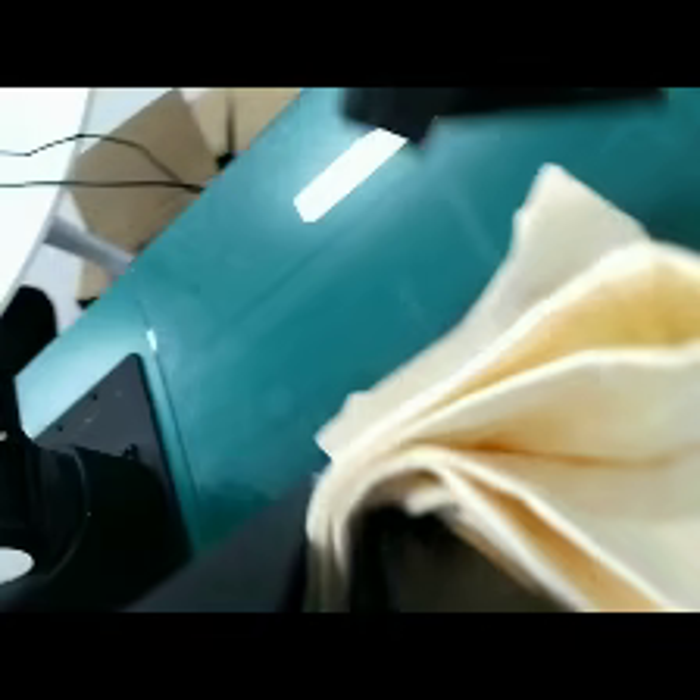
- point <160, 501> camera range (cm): 64
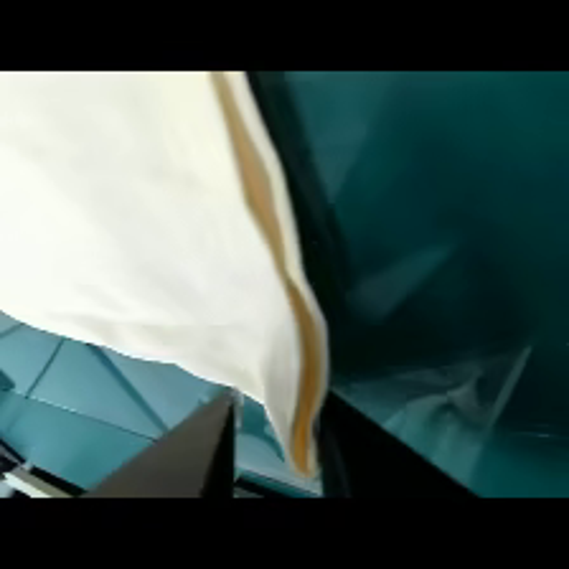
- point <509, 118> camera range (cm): 8
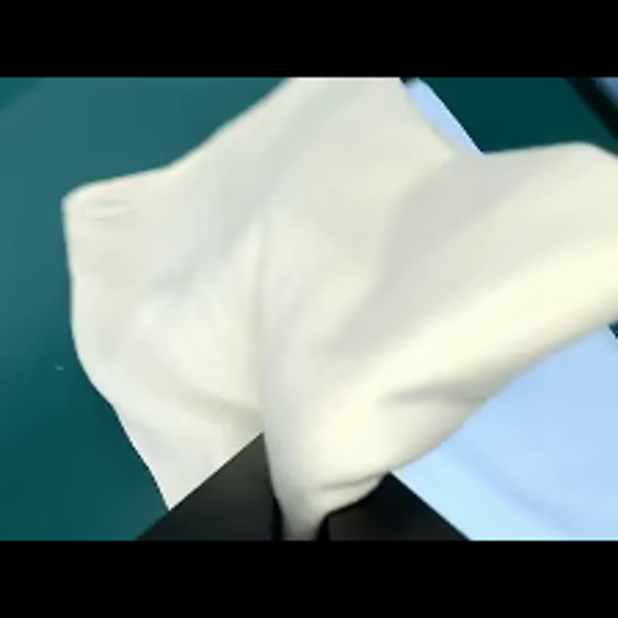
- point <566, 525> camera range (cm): 38
